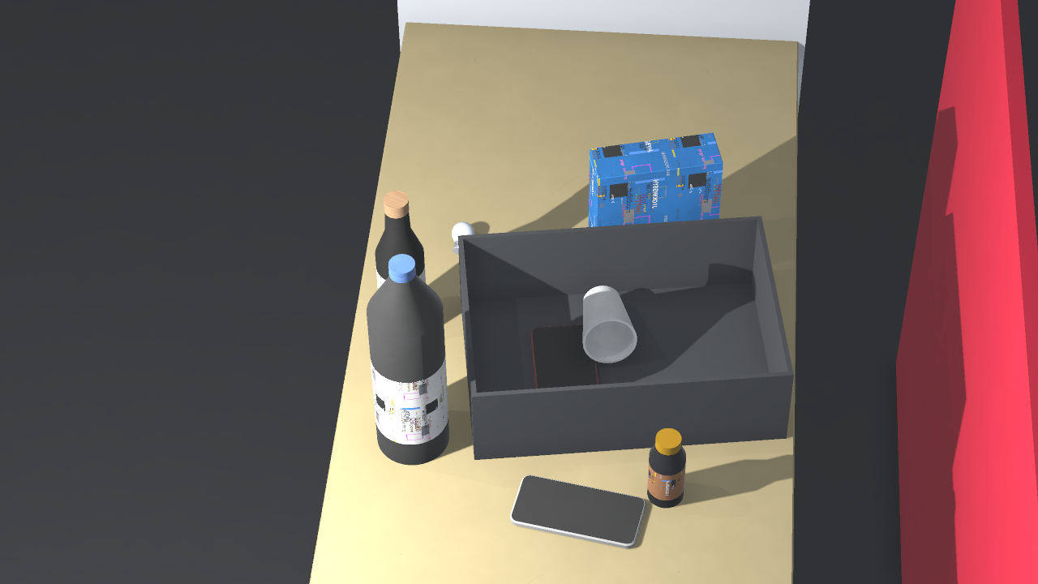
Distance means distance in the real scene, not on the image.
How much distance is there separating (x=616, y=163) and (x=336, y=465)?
0.50m

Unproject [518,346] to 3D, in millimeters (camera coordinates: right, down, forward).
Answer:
(-1, 69, 3033)

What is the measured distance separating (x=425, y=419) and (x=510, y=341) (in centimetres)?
22.7

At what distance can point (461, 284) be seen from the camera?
3.01 metres

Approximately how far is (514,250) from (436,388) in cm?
26.9

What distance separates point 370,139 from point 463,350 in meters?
1.32

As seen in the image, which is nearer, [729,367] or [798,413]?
[729,367]

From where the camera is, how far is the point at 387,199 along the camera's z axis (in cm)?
288.9

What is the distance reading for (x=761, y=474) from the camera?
289.8 centimetres

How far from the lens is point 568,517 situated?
9.344ft

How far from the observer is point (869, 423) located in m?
3.85

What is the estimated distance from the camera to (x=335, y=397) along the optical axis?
3901 millimetres

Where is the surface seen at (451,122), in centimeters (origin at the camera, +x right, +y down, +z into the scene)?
(-9.3, -23.3, 330.8)

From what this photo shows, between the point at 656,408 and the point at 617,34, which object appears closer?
the point at 656,408

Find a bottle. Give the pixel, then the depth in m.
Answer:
(408, 366), 2.775 m

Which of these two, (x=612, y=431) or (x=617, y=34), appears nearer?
(x=612, y=431)

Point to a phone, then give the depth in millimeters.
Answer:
(578,511), 2854 millimeters

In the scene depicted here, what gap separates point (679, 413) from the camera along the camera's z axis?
2882 millimetres

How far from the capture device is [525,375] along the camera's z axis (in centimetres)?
300.1
